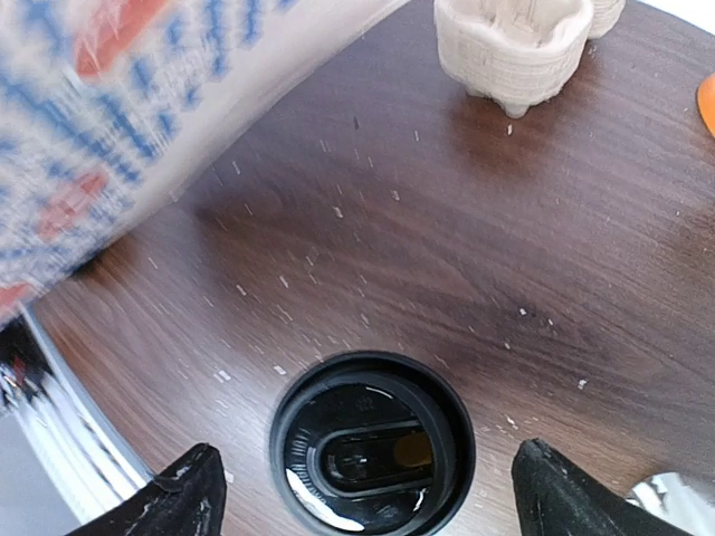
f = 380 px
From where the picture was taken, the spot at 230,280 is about 309mm away.
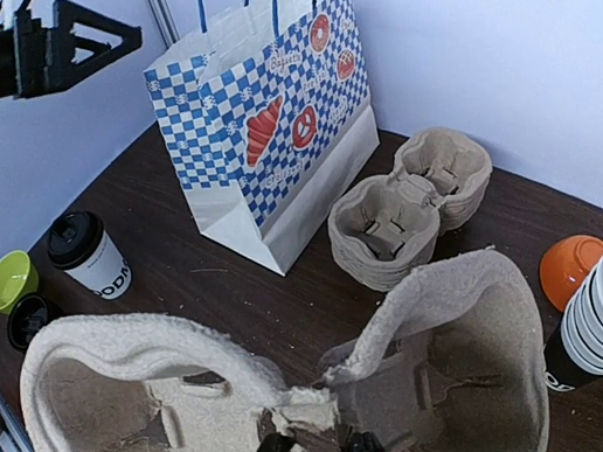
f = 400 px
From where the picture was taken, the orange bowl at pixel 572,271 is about 388mm away.
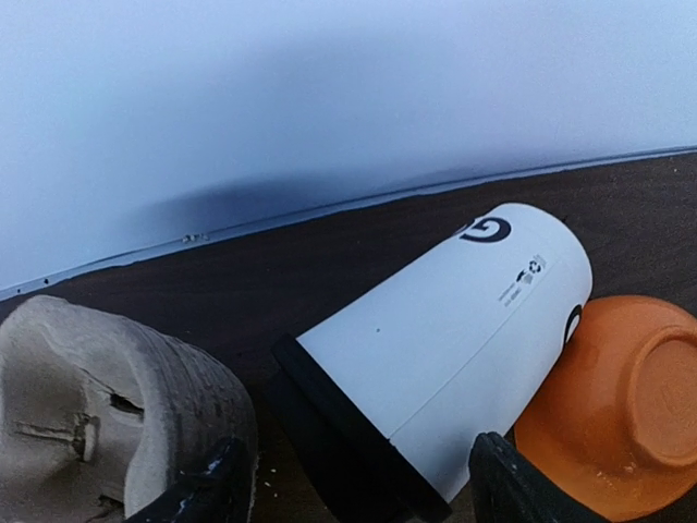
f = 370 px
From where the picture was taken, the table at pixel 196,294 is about 218mm away.
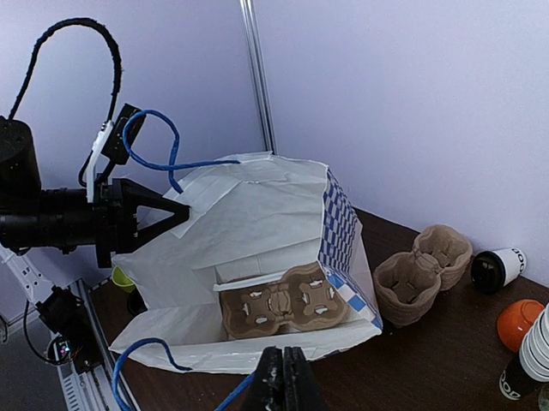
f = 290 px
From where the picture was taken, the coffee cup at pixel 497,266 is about 432mm away.
